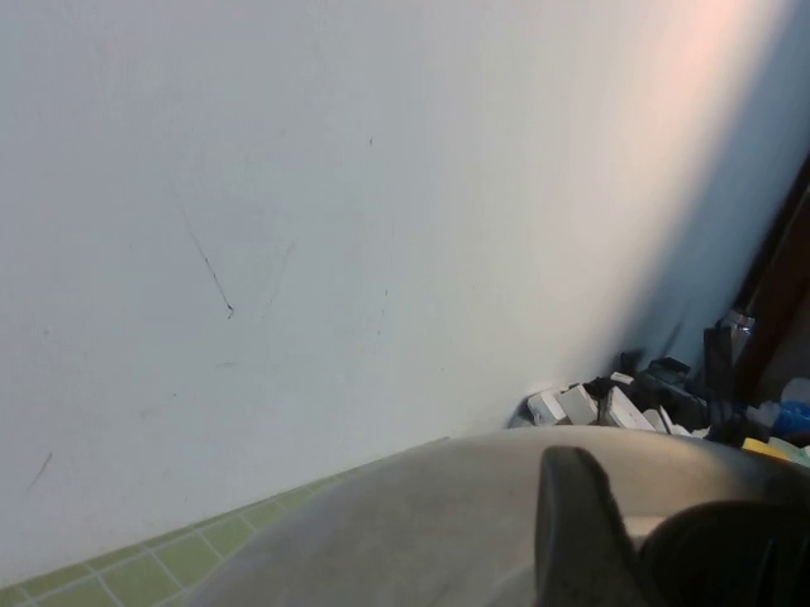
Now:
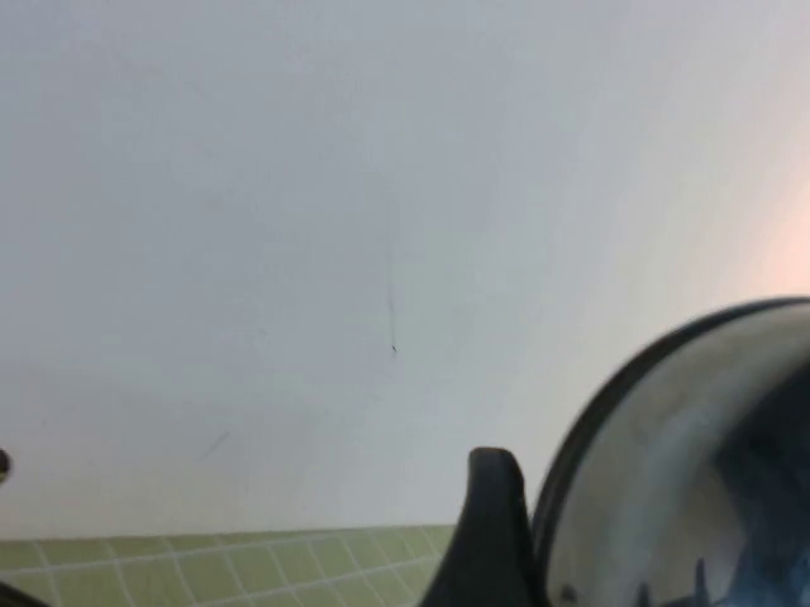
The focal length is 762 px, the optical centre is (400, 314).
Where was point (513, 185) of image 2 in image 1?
[289, 105]
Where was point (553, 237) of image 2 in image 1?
[361, 153]
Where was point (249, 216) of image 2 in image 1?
out of view
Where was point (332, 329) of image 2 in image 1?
[126, 319]
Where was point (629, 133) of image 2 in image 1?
[407, 18]
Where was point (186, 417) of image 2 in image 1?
out of view
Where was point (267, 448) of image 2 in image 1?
[101, 469]
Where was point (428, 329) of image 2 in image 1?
[250, 289]
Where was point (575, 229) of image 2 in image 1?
[383, 140]
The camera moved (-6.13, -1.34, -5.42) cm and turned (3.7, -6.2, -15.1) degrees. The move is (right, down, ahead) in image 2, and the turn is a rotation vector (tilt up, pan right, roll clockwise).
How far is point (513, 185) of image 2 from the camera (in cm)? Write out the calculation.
Match in image 1: (289, 105)
Lens distortion: small
Without the rotation = (289, 105) rotated by (-3.7, 6.2, 15.1) degrees = (423, 147)
Disparity in x = 423 − 513 = -90 px
Pixels from centre = 423 − 400 = 23 px
Depth = (focal length × move right − pixels from centre × move ahead) / disparity = (762 × (-6.13) − 23 × (-5.42)) / (-90) = (-4671.06 − (-124.66)) / (-90) = -4546.4 / (-90) = 50.5 cm
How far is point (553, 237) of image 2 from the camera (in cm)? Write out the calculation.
Match in image 1: (361, 153)
Lens distortion: small
Without the rotation = (361, 153) rotated by (-3.7, 6.2, 15.1) degrees = (479, 209)
Disparity in x = 479 − 553 = -74 px
Pixels from centre = 479 − 400 = 79 px
Depth = (focal length × move right − pixels from centre × move ahead) / disparity = (762 × (-6.13) − 79 × (-5.42)) / (-74) = (-4671.06 − (-428.18)) / (-74) = -4242.88 / (-74) = 57.3 cm
